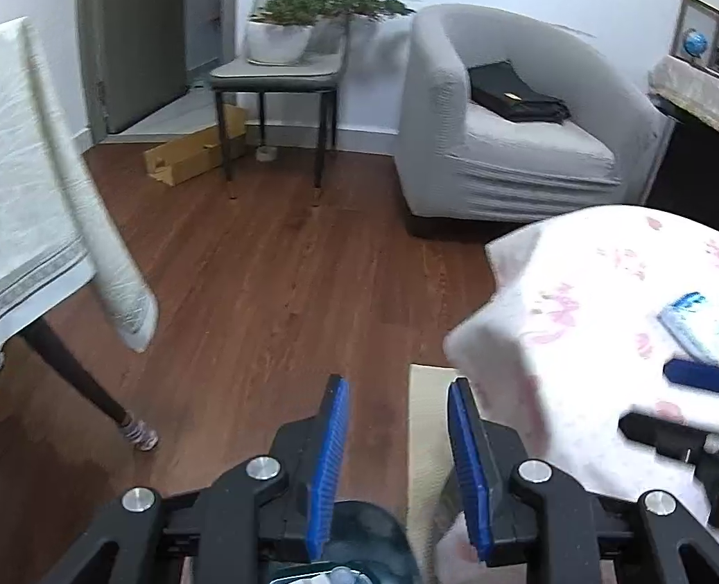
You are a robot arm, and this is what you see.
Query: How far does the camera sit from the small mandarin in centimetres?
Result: No small mandarin in view.
Query: how far away is the cardboard box from the camera in this shot
I need it in centimetres.
Result: 155.0 cm.
Query: If I'm looking through this camera, how far away is pixel column 434, row 40 in centimetres?
Result: 95.3 cm.
Query: Find the grey armchair. Give the pixel, then the depth in centimetres.
Result: column 504, row 135, 100.8 cm
Query: Do you have the beige rug in sight? True or false?
Result: True.
